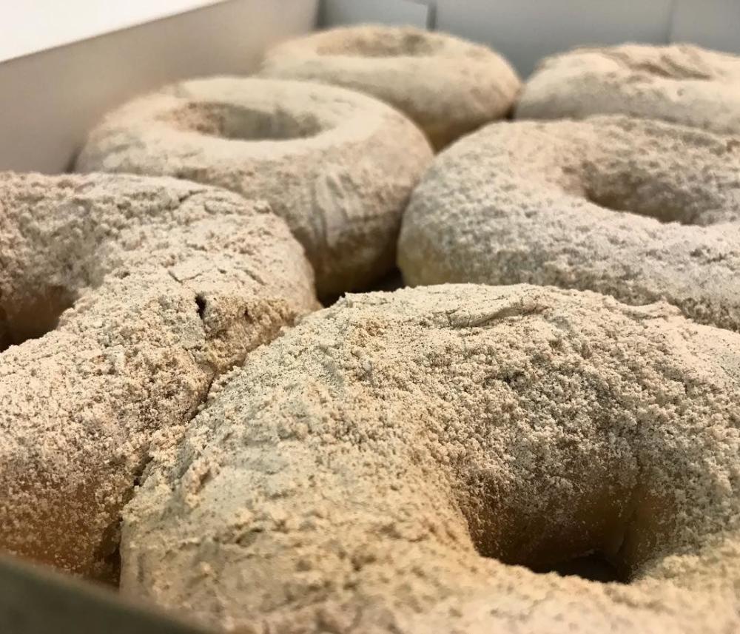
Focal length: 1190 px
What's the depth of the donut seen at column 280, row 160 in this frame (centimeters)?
29.6 cm.
